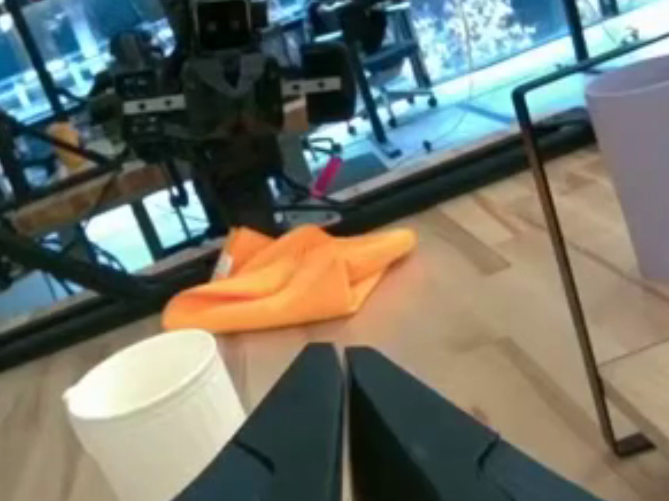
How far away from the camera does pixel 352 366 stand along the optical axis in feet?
0.319

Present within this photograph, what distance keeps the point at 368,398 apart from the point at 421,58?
4771 mm

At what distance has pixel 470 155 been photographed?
0.839 m

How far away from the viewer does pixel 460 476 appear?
0.069 m

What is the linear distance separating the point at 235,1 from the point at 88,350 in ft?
1.211

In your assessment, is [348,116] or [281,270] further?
[281,270]

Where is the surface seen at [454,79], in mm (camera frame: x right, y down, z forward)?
(735, -1064, 4708)

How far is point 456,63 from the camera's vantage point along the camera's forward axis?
468.3 cm

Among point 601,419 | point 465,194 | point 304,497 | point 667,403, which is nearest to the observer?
point 304,497

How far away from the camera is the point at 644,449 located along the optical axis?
35.8 cm

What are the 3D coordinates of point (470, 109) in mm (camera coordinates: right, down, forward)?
(848, -892, 4789)

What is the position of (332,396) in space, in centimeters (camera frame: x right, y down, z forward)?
(0.0, 1.7, 8.6)

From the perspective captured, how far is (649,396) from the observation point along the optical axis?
0.318 m

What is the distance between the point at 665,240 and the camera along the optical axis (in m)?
0.477

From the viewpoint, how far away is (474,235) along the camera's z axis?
67.1 cm

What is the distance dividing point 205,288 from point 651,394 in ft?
1.460

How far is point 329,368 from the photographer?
0.095 metres

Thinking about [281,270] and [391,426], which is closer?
[391,426]

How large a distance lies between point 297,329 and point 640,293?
0.256m

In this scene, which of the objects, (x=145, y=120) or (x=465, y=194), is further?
(x=465, y=194)

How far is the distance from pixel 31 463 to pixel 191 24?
36.1cm

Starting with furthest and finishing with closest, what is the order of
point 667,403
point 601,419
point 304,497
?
1. point 601,419
2. point 667,403
3. point 304,497

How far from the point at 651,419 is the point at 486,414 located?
0.413 feet
